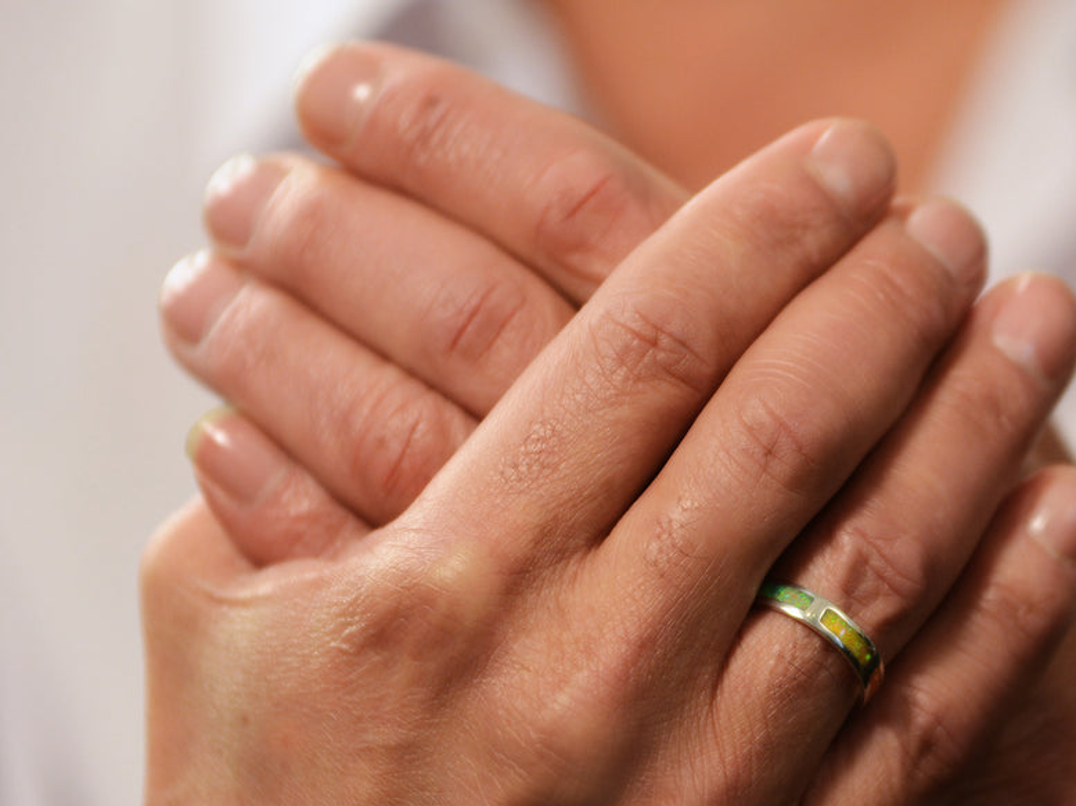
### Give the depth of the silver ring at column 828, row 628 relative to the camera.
about 23.7cm

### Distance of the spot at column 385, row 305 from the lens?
about 27.3cm

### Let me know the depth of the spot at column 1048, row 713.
about 28.1cm

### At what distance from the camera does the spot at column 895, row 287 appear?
about 25.4cm

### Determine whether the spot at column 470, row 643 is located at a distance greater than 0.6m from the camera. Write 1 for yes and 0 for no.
0

